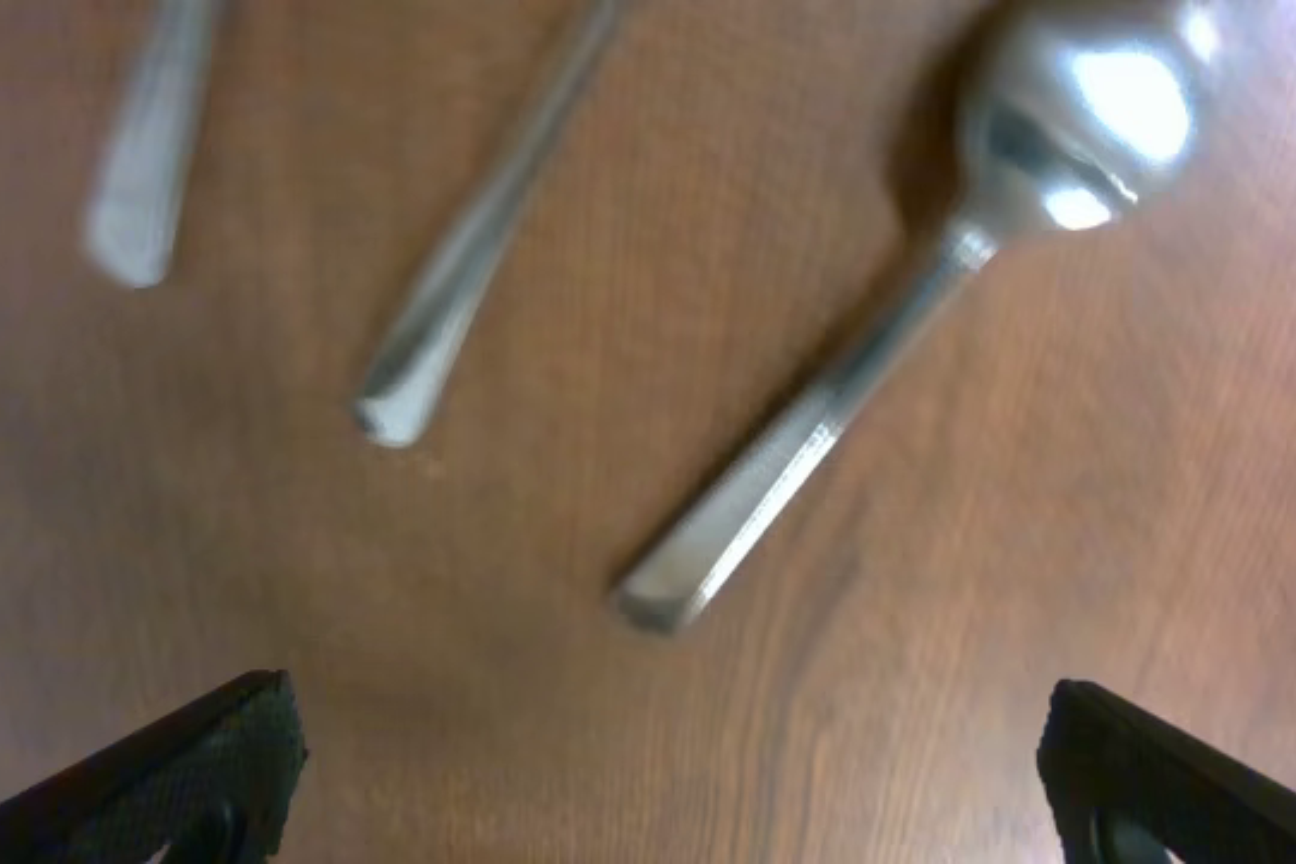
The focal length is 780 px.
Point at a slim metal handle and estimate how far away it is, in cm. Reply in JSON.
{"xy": [680, 574], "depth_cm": 19.4}
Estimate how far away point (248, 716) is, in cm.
8.4
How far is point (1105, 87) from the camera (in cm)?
14.7
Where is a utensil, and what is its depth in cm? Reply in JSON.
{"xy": [140, 188], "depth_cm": 17.7}
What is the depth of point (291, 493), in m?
0.200
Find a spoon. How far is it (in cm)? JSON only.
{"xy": [1086, 87], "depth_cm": 14.8}
